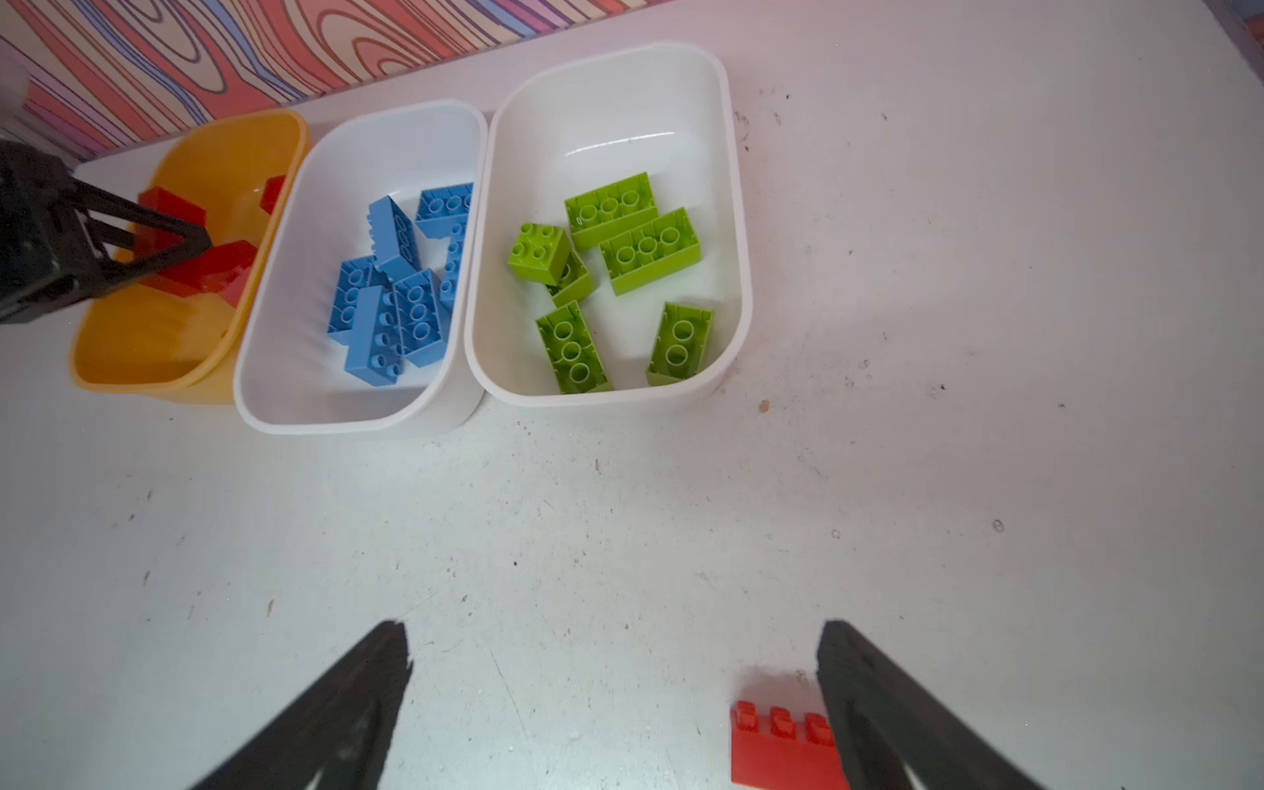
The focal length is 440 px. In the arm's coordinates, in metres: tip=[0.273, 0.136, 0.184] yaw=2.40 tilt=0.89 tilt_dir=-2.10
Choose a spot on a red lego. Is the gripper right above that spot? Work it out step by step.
Red lego: at (783, 752)
Where the gripper would land: (680, 609)
Error right in the picture ≈ 0.044 m
Error up in the picture ≈ -0.051 m
Picture right, in the arm's axes = (cos(yaw), sin(yaw)) = (cos(2.40), sin(2.40)) = (-0.737, 0.675)
Picture up, in the arm's axes = (-sin(yaw), cos(yaw)) = (-0.675, -0.737)
Move = error right · picture right + error up · picture up = 0.044 · (-0.737, 0.675) + (-0.051) · (-0.675, -0.737) = (0.002, 0.067) m
Goal = tip + move = (0.273, 0.136) + (0.002, 0.067) = (0.275, 0.203) m
Distance to move = √(0.002² + 0.067²) = 0.067 m
Lined up (within 0.02 m)? 0.067 ≥ 0.02, so no
